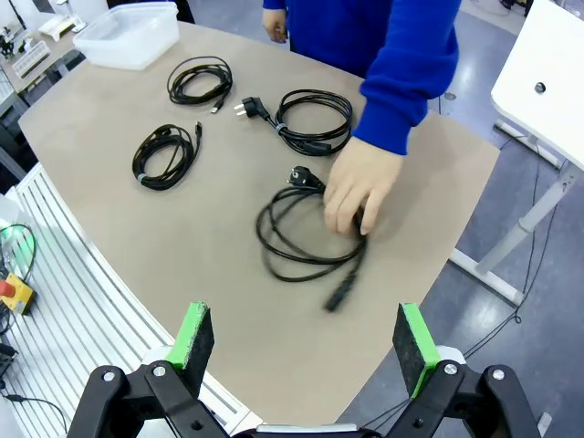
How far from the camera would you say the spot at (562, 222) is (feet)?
4

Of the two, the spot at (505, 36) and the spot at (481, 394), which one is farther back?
spot at (505, 36)

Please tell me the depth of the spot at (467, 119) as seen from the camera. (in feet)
6

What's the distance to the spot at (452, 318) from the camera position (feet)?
4

